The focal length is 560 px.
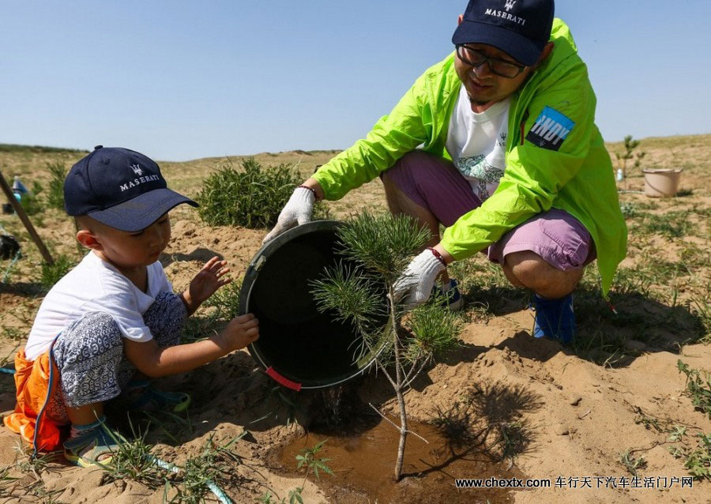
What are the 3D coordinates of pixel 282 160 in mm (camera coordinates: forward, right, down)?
(9461, -1227, -1532)

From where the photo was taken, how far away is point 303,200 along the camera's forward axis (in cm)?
246

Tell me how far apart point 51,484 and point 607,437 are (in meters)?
1.82

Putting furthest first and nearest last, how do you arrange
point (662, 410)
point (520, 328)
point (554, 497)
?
point (520, 328) > point (662, 410) > point (554, 497)

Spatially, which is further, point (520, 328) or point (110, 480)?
point (520, 328)

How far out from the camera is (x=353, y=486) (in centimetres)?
188

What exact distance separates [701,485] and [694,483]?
19mm

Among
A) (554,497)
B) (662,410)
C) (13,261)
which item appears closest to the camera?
(554,497)

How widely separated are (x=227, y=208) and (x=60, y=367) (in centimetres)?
225

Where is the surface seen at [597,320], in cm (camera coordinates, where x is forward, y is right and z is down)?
(276, 119, 34)

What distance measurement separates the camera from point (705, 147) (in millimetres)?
10617

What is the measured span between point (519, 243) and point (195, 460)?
1452mm

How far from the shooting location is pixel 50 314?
1.89 m

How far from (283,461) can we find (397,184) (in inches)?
55.6

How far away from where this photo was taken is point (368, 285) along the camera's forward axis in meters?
2.18

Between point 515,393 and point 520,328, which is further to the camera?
point 520,328

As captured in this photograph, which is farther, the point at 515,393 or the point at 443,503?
the point at 515,393

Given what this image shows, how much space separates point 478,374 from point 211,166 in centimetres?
820

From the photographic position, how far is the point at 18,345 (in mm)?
2758

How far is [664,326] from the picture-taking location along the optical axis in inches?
107

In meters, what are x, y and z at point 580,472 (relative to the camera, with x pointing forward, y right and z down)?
(1.77, 0.70, 0.69)

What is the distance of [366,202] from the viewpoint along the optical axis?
5.64 meters

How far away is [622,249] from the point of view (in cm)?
245
